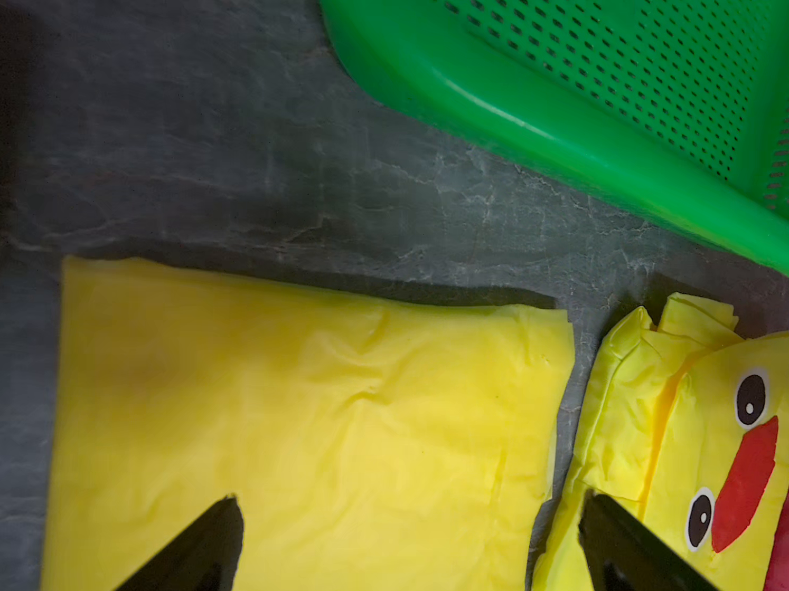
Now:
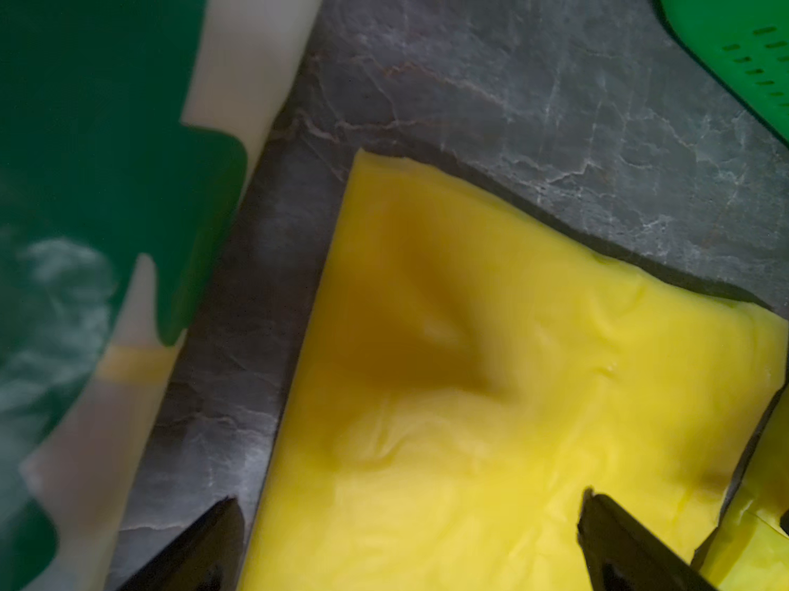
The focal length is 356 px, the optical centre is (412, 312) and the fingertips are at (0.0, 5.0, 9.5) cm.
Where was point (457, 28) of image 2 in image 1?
[152, 133]
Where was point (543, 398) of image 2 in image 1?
[306, 431]
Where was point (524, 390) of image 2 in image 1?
[278, 430]
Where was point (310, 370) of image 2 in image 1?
[59, 452]
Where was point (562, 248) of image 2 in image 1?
[289, 303]
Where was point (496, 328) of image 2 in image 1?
[237, 382]
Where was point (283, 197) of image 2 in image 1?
[3, 308]
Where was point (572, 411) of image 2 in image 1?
[340, 436]
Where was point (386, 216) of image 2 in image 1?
[99, 308]
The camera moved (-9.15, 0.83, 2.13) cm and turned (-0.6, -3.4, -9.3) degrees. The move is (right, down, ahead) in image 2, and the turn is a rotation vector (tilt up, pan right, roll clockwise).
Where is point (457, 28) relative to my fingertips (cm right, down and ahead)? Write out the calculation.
In image 1: (152, 133)
Lens distortion: small
With the camera's turn undone = (152, 133) rotated by (0.6, 3.4, 9.3) degrees = (213, 98)
Disparity in x = 213 - 457 = -244 px
Pixels from centre = 213 - 412 = -199 px
Depth = (focal length · move right - pixels from centre · move ahead) / disparity = (356 · (-9.15) - (-199) · 2.13) / (-244) = (-3257.4 - (-423.87)) / (-244) = -2833.53 / (-244) = 11.6 cm
Right of the camera ≈ 1.5 cm
Down from the camera ≈ -8.7 cm
Offset = (right, down, depth) - fingertips = (1.5, -8.7, 11.6) - (0.0, 5.0, 9.5) = (1.5, -13.7, 2.1) cm
If I closed now, would that point be between the fingertips? no
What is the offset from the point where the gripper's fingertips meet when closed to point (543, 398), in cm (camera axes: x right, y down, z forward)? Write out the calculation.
In image 1: (306, 431)
Lens distortion: small
With the camera's turn undone = (306, 431) rotated by (0.6, 3.4, 9.3) degrees = (312, 408)
Disparity in x = 312 - 543 = -231 px
Pixels from centre = 312 - 412 = -100 px
Depth = (focal length · move right - pixels from centre · move ahead) / disparity = (356 · (-9.15) - (-100) · 2.13) / (-231) = (-3257.4 - (-213)) / (-231) = -3044.4 / (-231) = 13.2 cm
Right of the camera ≈ 4.9 cm
Down from the camera ≈ 3.0 cm
Offset = (right, down, depth) - fingertips = (4.9, 3.0, 13.2) - (0.0, 5.0, 9.5) = (4.9, -2.0, 3.7) cm
If I closed now, would that point be between the fingertips? no
